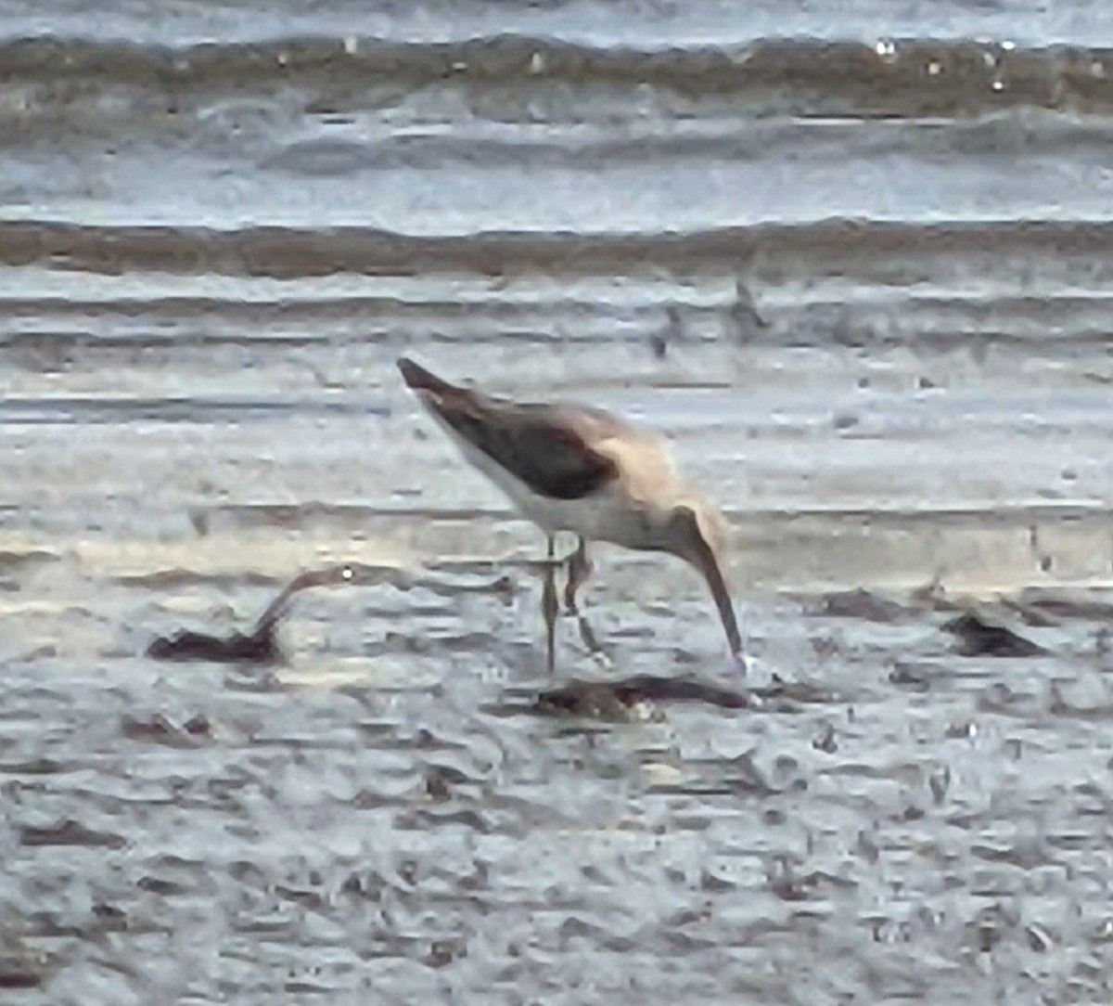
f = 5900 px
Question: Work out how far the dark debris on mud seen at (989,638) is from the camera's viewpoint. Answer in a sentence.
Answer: Along the camera's viewing axis, the dark debris on mud seen at (989,638) is 360.4 cm out.

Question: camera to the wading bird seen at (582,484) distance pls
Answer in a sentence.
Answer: The camera sees the wading bird seen at (582,484) at a depth of 370.5 cm.

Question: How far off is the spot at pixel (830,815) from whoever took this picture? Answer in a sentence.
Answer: Relative to the camera, the spot at pixel (830,815) sits at a depth of 339.2 cm.

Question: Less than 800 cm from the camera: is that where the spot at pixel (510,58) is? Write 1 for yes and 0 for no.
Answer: 1

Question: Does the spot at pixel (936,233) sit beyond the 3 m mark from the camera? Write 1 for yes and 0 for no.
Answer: 1

